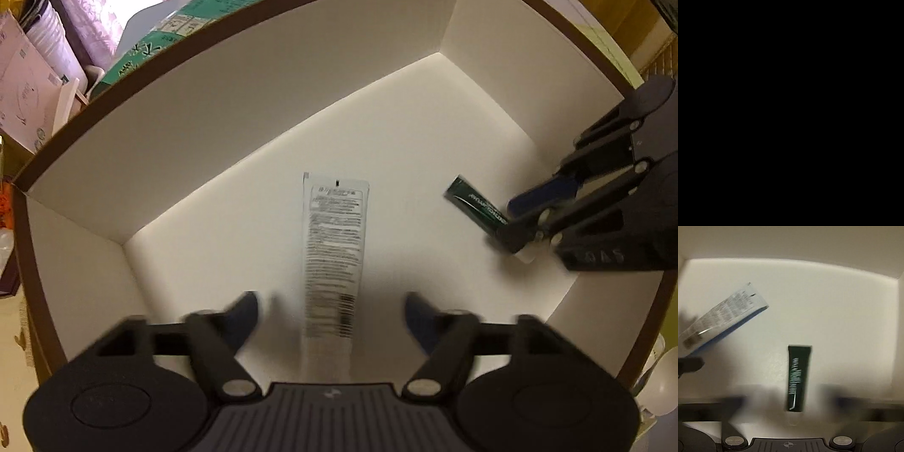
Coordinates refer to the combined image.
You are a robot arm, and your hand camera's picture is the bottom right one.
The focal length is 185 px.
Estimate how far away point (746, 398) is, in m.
0.20
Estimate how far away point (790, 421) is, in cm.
18.4
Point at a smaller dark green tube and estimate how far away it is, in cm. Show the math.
Pixel: (798, 377)
Edges: (797, 412), (799, 345)
Apparent span = √((799 - 797)² + (412 - 345)²) = 67 px
True span ≈ 7.1 cm
Depth = focal length × true span / apparent span = 185 × 7.1 / 67 = 19.6 cm
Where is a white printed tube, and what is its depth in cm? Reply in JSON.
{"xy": [719, 323], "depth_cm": 20.7}
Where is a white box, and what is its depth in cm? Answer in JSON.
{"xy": [788, 230], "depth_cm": 17.1}
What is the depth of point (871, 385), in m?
0.18
